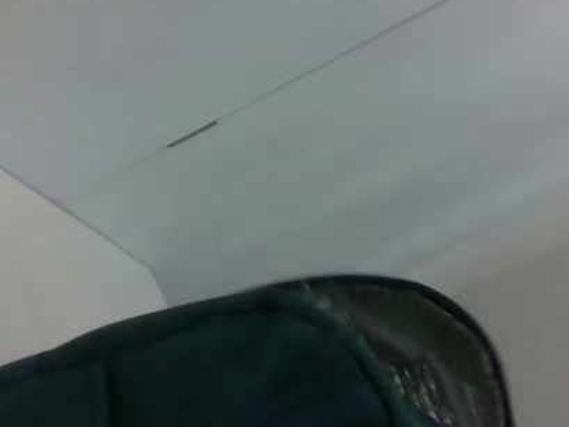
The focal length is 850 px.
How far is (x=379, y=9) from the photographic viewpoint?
60.6 centimetres

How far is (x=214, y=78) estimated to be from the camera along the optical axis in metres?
0.597

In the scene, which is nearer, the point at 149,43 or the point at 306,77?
the point at 149,43

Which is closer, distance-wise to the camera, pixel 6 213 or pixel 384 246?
pixel 6 213

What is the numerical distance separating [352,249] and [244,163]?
0.386 m

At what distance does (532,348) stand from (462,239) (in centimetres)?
43.3

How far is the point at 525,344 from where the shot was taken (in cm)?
160.6

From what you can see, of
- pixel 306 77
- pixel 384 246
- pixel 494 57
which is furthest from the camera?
pixel 384 246

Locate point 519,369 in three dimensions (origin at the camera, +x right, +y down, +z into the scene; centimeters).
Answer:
(43.2, 28.8, 160.0)

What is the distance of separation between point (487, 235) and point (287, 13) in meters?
0.828

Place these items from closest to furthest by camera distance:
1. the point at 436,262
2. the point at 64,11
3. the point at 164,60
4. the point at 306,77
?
the point at 64,11 → the point at 164,60 → the point at 306,77 → the point at 436,262

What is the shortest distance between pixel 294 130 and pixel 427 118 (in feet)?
0.521

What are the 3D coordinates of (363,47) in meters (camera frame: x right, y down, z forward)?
(0.060, -0.125, 0.646)

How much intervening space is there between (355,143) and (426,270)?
60.6cm

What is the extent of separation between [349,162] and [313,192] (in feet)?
0.182

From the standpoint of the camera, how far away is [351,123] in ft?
2.473

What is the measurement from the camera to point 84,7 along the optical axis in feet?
1.561

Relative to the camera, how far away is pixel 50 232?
63.2 cm

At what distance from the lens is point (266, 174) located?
2.550 feet

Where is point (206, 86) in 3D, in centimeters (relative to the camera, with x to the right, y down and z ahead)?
(-5.6, -9.0, 60.2)

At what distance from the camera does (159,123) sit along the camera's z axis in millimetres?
620

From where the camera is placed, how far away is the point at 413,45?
67.6cm
